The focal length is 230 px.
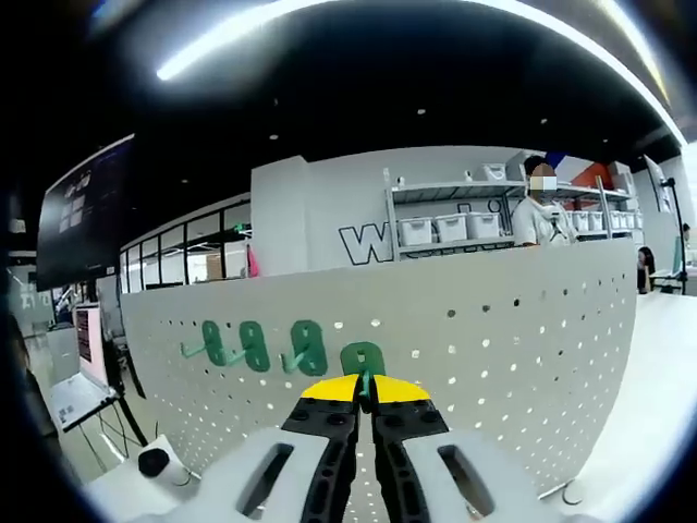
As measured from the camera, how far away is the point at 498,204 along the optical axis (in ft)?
8.528

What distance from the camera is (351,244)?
2716 mm

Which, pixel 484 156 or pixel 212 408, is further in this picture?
pixel 484 156

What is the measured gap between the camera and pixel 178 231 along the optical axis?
346.7 cm

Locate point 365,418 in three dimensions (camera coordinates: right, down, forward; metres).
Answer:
(0.003, 0.120, 0.154)

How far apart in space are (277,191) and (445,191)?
2031 millimetres

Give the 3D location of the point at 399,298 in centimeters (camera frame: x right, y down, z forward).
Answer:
(2.5, 2.0, 14.9)

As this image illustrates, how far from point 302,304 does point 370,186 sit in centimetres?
273.2

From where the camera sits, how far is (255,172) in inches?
107.40

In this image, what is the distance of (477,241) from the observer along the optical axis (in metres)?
2.033

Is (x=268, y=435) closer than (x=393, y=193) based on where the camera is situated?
Yes

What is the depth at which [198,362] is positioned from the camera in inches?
7.14

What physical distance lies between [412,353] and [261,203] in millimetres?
3009

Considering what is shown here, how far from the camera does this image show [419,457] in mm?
45

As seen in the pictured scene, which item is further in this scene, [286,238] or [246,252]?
[286,238]

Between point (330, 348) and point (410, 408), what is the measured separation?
93mm

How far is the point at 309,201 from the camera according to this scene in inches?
108.82

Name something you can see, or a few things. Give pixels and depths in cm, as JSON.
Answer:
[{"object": "hook", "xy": [362, 360], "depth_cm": 12.5}, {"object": "pegboard", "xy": [490, 360], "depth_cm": 14.0}]
